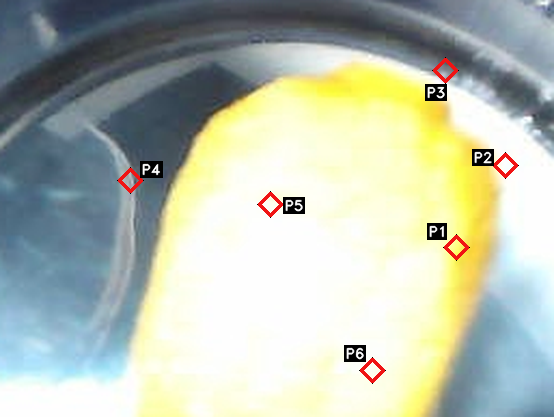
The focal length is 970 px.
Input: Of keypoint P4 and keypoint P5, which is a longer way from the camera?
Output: Keypoint P4 is further away.
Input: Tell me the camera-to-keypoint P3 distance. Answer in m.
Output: Close to 0.152m.
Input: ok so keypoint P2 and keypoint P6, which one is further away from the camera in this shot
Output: Keypoint P2, I'd say.
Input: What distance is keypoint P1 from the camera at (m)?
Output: 0.103m or so.
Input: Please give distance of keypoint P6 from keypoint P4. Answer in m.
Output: Somewhere around 0.061m.
